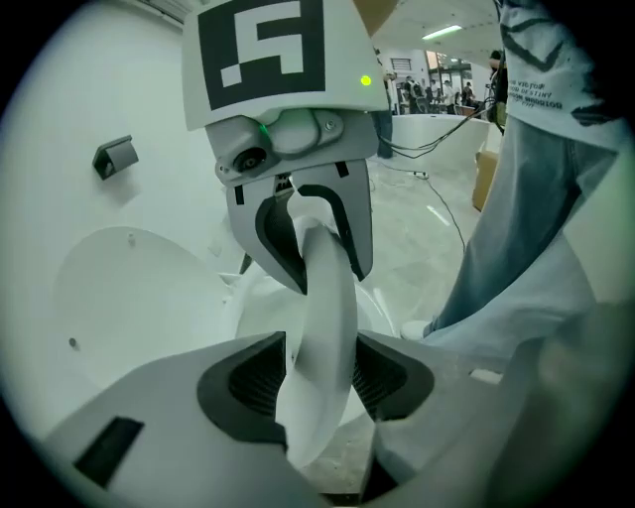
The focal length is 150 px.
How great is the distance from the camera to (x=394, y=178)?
1.309 meters

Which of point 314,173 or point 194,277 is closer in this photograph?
point 314,173

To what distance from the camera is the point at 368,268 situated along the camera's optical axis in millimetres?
136

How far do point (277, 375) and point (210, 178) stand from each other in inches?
50.59

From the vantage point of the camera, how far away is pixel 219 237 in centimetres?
90.2

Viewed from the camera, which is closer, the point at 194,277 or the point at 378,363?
the point at 378,363

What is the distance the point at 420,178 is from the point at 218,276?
1.762 meters

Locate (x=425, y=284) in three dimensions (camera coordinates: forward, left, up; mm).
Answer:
(710, -593, -161)

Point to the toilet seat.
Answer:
[327,298]

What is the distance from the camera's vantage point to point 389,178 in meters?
1.329

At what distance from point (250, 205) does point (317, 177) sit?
5.9cm

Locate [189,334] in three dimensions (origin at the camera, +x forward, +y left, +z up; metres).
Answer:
(0.257, 0.293, -0.184)

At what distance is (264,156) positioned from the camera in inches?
3.65

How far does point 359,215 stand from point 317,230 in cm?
3.9

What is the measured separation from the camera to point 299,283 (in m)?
0.143

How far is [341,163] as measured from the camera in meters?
0.105

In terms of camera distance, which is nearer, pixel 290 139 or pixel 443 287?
pixel 290 139

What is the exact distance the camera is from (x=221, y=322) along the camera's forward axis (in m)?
0.341
